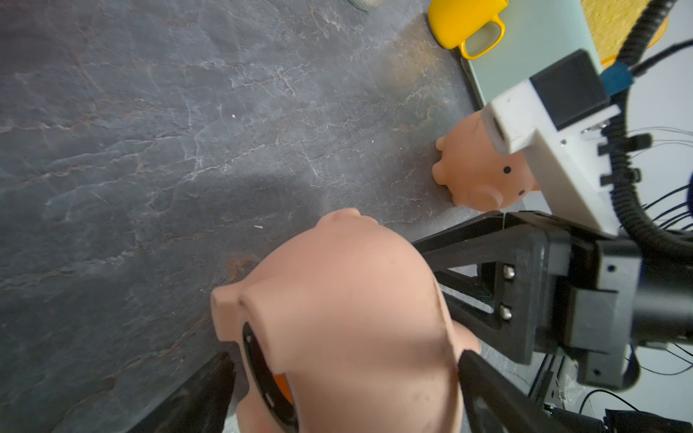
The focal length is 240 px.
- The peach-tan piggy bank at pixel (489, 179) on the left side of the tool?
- nope
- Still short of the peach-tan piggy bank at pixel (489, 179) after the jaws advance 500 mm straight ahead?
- nope
